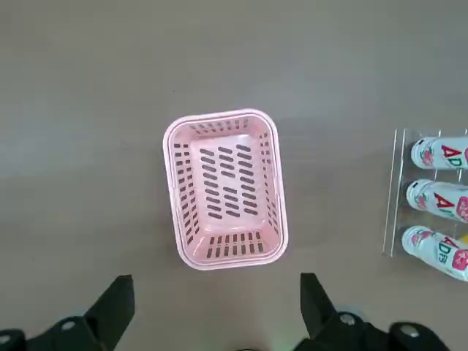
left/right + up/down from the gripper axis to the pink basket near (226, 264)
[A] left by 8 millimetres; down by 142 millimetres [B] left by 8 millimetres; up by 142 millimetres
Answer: A
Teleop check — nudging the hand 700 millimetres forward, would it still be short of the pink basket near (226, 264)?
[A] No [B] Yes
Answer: A
